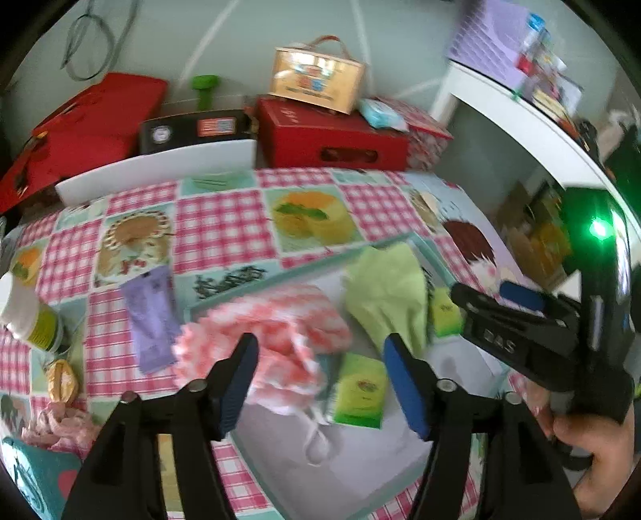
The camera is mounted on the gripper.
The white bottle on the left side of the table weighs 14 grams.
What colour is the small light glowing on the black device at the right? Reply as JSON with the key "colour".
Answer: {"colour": "green"}
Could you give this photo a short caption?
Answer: Gripper over a cluttered, patterned tabletop
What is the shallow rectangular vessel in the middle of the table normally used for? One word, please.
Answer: Holding
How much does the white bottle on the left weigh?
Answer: 14 grams
does the camera sit more than 10 centimetres from the spot at (316, 436)
Return a boolean.
Answer: true
Find the depth of the point at (279, 372).
Answer: The distance between the lens and the point at (279, 372) is 15.8 centimetres.
